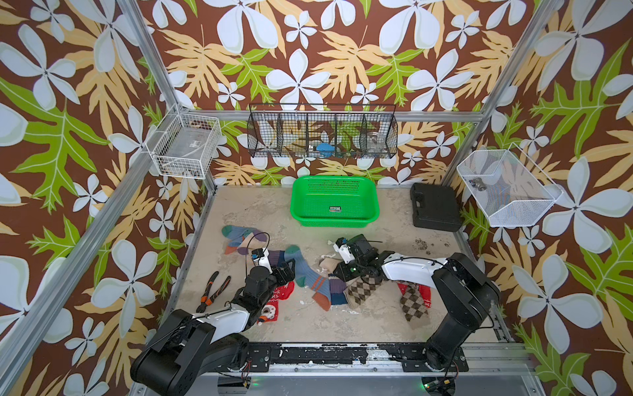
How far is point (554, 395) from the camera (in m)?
0.68
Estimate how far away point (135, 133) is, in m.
0.74
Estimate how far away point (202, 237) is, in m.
1.06
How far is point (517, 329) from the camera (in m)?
0.81
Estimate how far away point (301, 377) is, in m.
0.73
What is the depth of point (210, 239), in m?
1.03
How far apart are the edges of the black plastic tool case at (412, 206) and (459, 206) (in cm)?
20.5
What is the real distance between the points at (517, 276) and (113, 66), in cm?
137.5
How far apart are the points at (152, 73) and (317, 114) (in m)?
0.57
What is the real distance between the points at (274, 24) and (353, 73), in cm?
29.4
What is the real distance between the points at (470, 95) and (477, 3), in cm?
28.9
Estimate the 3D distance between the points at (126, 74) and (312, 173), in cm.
76.5
